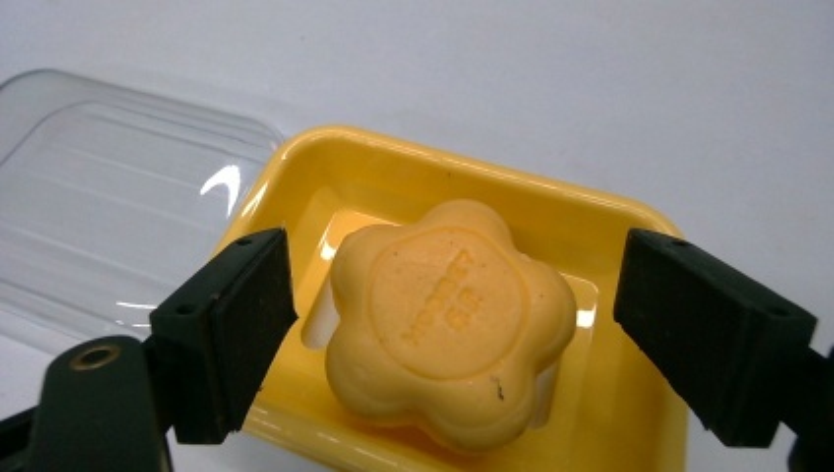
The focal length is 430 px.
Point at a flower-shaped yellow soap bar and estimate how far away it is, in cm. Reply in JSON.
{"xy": [455, 309], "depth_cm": 10.1}
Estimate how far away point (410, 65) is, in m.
0.204
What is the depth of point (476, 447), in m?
0.093
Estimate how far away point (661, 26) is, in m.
0.212
